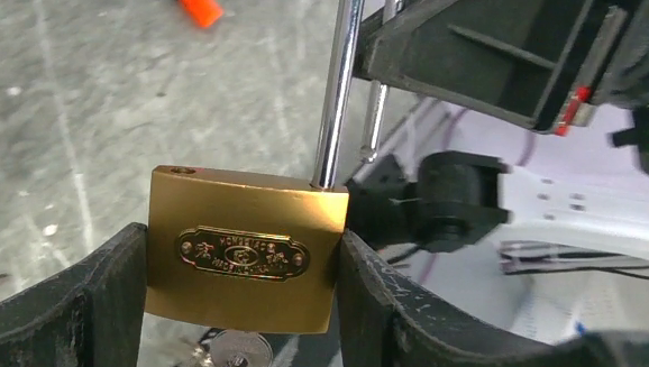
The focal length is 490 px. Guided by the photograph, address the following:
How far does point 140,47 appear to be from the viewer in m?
0.376

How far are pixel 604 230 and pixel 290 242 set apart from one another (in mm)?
396

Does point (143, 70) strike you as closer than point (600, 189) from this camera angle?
Yes

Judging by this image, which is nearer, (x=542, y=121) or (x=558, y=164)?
(x=542, y=121)

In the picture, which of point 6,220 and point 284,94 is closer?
point 6,220

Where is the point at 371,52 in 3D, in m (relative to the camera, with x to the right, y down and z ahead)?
(0.014, -0.042, 0.156)

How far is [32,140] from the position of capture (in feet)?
0.980

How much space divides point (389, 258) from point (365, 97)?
0.197m

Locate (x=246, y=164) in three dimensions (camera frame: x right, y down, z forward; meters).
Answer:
(-0.072, -0.017, 0.438)

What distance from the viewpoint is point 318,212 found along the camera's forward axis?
0.134 meters

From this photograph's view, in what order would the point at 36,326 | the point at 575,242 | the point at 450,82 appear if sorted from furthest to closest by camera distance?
the point at 575,242
the point at 450,82
the point at 36,326

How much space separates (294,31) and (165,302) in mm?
439

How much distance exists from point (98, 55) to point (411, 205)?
309mm

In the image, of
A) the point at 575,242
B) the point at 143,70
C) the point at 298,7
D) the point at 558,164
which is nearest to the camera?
the point at 143,70

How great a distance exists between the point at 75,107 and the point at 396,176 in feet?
1.297

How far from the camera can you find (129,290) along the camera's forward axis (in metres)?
0.109

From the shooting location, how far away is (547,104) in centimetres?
19.2

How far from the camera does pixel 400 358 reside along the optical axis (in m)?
0.077

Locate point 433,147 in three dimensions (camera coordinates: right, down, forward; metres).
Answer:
(0.151, -0.051, 0.704)

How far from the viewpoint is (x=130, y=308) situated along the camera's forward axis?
0.364ft

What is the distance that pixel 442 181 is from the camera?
44.5 cm

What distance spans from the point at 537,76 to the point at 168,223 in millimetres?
145

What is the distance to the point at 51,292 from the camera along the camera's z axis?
0.283 feet
